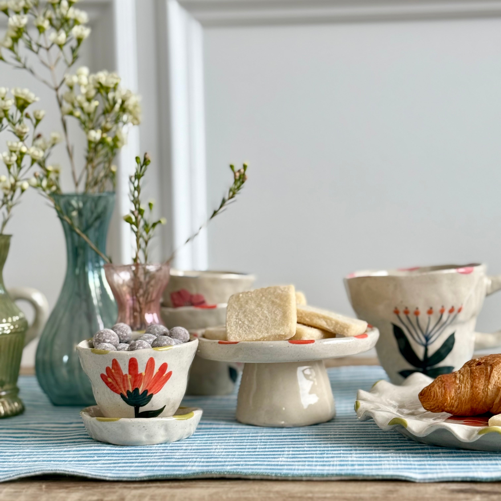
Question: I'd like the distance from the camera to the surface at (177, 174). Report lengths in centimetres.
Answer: 94.8 centimetres

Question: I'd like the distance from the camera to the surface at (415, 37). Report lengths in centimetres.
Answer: 93.0 centimetres

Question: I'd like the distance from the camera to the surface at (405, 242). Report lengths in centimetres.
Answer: 94.3 centimetres

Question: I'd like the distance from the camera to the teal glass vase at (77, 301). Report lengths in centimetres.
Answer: 75.1 centimetres

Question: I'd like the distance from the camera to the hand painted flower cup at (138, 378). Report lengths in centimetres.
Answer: 61.7 centimetres

